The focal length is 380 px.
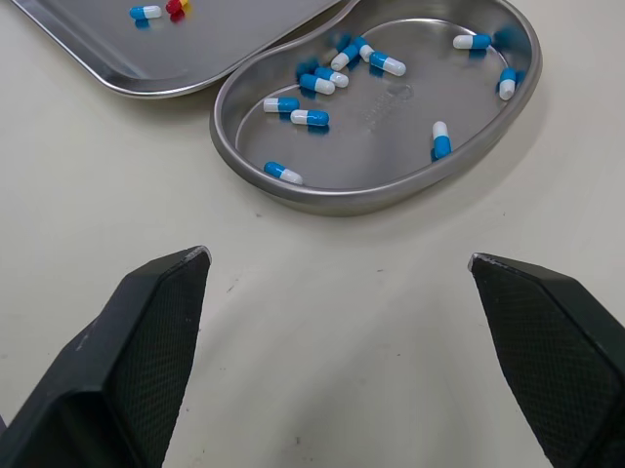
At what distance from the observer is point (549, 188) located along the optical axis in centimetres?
16.9

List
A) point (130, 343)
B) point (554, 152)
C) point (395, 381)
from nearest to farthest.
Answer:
point (130, 343)
point (395, 381)
point (554, 152)

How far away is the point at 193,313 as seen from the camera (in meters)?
0.09

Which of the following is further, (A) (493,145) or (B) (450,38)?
(B) (450,38)

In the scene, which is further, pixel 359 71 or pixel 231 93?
pixel 359 71

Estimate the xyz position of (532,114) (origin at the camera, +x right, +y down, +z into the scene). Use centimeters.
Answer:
(11.1, -6.2, 19.2)

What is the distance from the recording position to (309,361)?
140 mm

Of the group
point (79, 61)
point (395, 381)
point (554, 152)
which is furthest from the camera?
point (79, 61)

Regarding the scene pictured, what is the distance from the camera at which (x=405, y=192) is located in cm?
15.4

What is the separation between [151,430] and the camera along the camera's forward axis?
0.07 m

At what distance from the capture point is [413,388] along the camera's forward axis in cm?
13.1

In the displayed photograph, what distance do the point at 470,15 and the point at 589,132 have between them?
0.319 feet

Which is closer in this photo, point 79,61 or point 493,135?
point 493,135

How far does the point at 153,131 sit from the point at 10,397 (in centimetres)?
13.8

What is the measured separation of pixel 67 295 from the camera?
6.52 inches

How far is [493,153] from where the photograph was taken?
0.18m

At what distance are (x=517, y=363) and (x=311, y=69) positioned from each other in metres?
0.18

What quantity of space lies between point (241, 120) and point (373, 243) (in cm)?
9.6

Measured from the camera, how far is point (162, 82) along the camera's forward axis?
0.631 feet

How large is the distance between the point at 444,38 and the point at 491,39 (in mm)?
26

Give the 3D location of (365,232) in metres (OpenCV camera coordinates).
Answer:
(0.022, -0.001, 0.165)

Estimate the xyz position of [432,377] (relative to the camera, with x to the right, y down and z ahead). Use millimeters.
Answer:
(41, 49, 132)

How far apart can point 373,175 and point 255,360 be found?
3.87 inches
